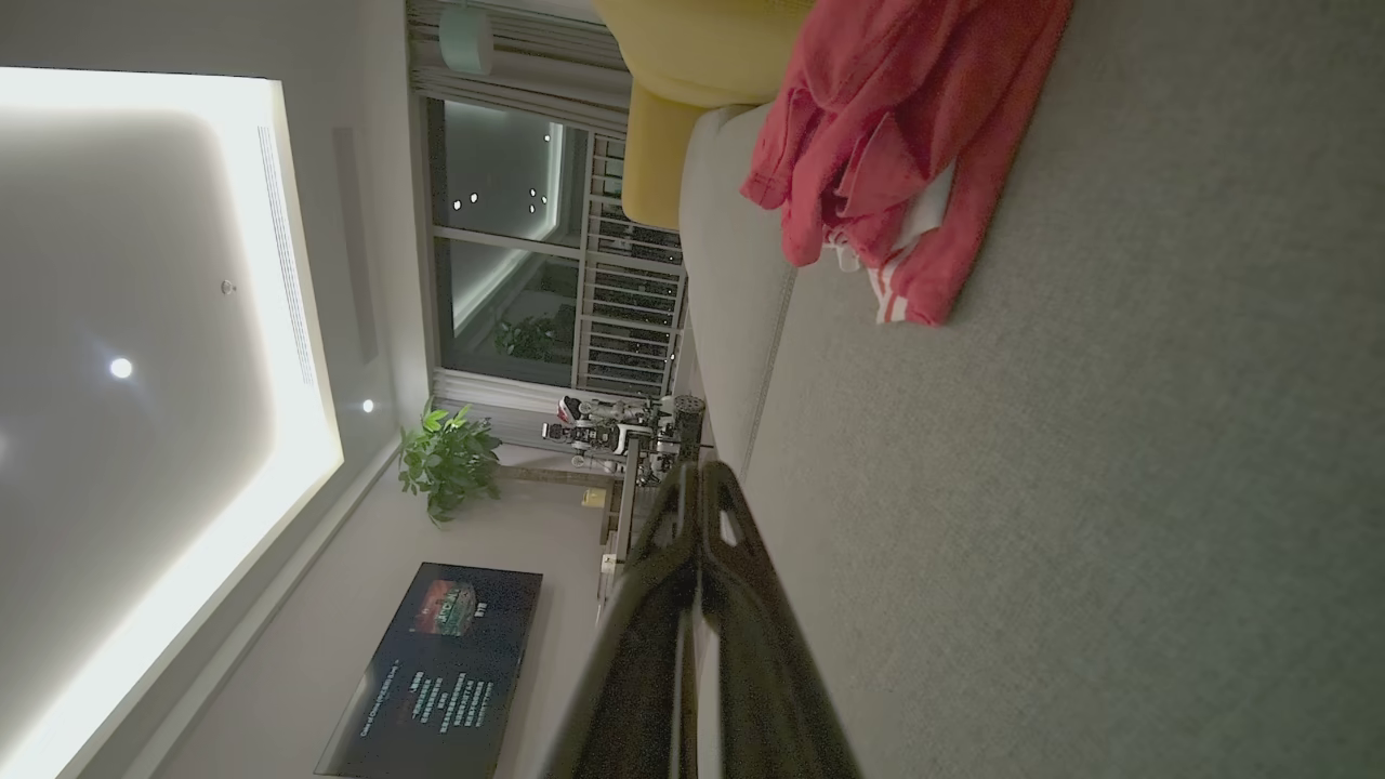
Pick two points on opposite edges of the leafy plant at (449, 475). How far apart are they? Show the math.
Real size: about 74.0 cm
Opposite edges: (448, 521), (451, 416)
Size in the image = sqrt((451 - 448)^2 + (521 - 416)^2) = 105 px
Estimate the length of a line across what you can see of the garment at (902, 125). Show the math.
Real size: about 8.6 cm
Opposite edges: (786, 79), (1008, 167)
Size in the image = sqrt((1008 - 786)^2 + (167 - 79)^2) = 239 px
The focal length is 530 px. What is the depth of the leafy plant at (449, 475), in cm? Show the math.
Distance from the camera = focal length * real size / size in the image = 530 * 74.0 / 105 = 373.5 cm
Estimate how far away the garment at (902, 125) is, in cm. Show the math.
Distance from the camera = focal length * real size / size in the image = 530 * 8.6 / 239 = 19.1 cm
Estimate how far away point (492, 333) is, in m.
4.381
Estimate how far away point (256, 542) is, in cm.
260.3
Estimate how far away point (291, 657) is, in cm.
262.1
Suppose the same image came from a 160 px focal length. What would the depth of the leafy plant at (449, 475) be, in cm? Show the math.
Distance from the camera = focal length * real size / size in the image = 160 * 74.0 / 105 = 112.8 cm
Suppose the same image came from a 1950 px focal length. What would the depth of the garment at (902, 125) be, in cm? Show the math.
Distance from the camera = focal length * real size / size in the image = 1950 * 8.6 / 239 = 70.2 cm
